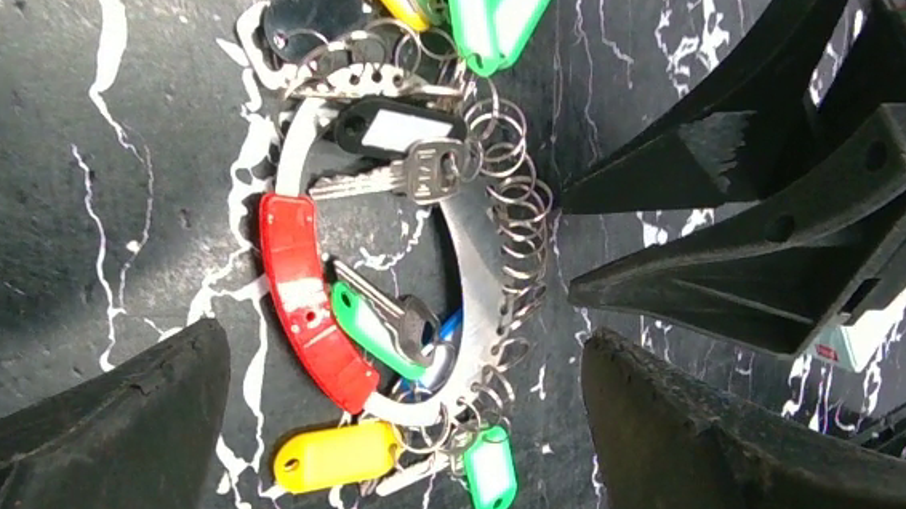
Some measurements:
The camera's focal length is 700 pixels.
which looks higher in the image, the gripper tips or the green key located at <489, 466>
The gripper tips.
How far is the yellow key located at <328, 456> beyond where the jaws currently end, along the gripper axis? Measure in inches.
About 0.7 in.
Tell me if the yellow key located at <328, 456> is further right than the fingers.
No.
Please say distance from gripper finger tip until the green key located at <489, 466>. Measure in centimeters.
About 16.3 cm.
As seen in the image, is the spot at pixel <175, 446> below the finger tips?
Yes.
